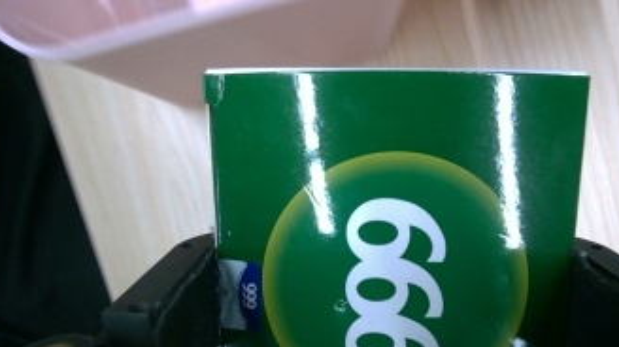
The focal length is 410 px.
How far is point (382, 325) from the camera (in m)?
0.09
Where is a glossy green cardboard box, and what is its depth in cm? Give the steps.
Position in the image: (399, 174)
Edge pixels: (224, 259), (567, 261)
Span in the image = √((567 − 224)² + (261 − 259)²) = 343 px
Real span ≈ 7.1 cm
Distance = focal length × real span / span in the image = 410 × 7.1 / 343 = 8.5 cm
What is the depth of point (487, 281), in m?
0.09
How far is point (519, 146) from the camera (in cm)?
8.0
